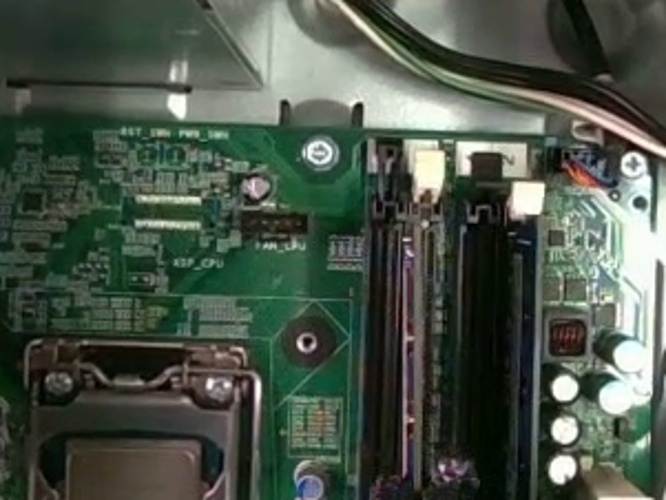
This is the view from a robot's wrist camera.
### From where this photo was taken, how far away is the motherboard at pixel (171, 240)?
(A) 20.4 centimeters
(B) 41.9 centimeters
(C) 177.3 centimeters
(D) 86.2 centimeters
(A) 20.4 centimeters

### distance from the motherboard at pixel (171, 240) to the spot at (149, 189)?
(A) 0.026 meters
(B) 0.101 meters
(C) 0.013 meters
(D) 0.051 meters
(C) 0.013 meters

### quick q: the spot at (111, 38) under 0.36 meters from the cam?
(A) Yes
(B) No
(A) Yes

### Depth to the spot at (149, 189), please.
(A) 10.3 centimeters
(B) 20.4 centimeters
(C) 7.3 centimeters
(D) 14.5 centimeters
(B) 20.4 centimeters

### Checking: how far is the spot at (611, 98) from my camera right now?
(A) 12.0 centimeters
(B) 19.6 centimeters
(B) 19.6 centimeters

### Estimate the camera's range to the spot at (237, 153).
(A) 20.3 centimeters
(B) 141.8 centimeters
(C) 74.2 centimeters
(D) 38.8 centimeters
(A) 20.3 centimeters

